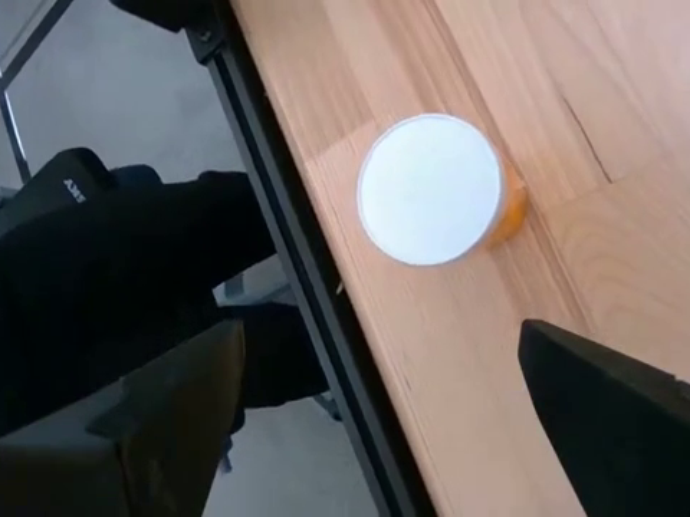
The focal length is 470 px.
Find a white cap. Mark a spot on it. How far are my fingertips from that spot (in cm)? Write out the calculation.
Where the fingertips would meet: at (394, 339), depth ≈ 10.9 cm
White cap: at (430, 196), depth ≈ 13.8 cm
Forward = object depth − fingertip depth = 13.8 − 10.9 = 2.9 cm
Right of the fingertips ≈ 1.3 cm
Down from the fingertips ≈ -3.7 cm
Straight-line distance = √(forward² + right² + down²) = √(2.9² + 1.3² + (-3.7)²) = 4.9 cm
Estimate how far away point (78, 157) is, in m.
0.717
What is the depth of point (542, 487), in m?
0.190
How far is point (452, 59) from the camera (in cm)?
19.8
